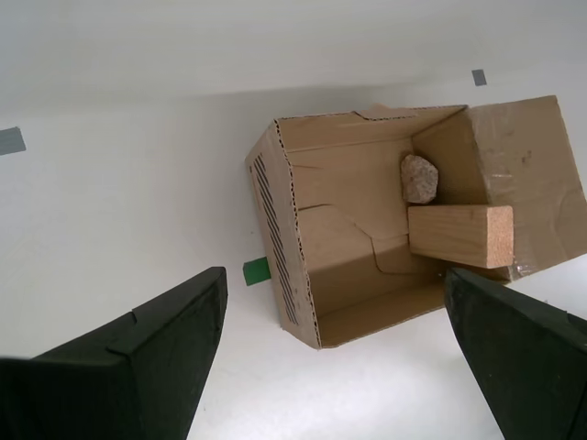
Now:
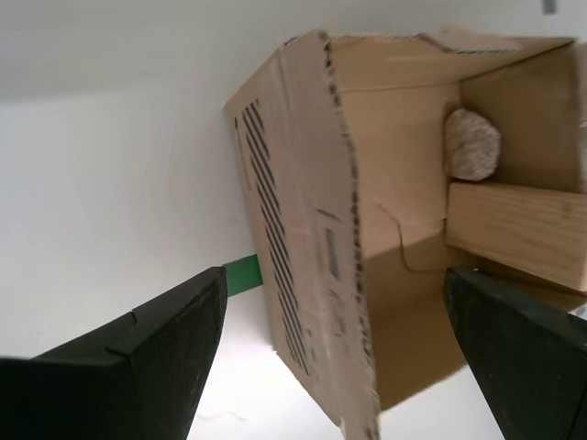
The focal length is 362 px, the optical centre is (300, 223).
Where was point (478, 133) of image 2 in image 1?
[422, 170]
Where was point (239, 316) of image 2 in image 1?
[255, 301]
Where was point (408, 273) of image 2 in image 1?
[381, 274]
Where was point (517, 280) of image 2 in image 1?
hidden
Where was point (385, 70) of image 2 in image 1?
[344, 132]
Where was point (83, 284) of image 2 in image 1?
[155, 272]
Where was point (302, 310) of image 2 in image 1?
[291, 278]
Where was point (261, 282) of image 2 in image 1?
[270, 276]
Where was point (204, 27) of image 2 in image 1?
[231, 114]
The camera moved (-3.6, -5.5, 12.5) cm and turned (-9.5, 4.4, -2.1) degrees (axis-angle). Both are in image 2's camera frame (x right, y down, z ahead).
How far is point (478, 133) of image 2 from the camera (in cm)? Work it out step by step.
Match in image 1: (422, 170)
Lens distortion: small
Corrected for the turn = (422, 170) rotated by (9.5, -4.4, 2.1) degrees = (399, 113)
Shift in x = 399 − 478 = -79 px
Pixels from centre = 399 − 300 = 99 px
Depth = (focal length × move right − pixels from centre × move ahead) / shift = (362 × (-3.6) − 99 × 12.5) / (-79) = (-1303.2 − 1237.5) / (-79) = -2540.7 / (-79) = 32.2 cm
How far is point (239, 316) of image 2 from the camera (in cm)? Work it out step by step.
Match in image 1: (255, 301)
Lens distortion: small
Corrected for the turn = (255, 301) rotated by (9.5, -4.4, 2.1) degrees = (226, 238)
Shift in y = 238 − 316 = -78 px
Pixels from centre = 238 − 223 = 15 px
Depth = (focal length × move down − pixels from centre × move ahead) / shift = (362 × (-5.5) − 15 × 12.5) / (-78) = (-1991 − 187.5) / (-78) = -2178.5 / (-78) = 27.9 cm
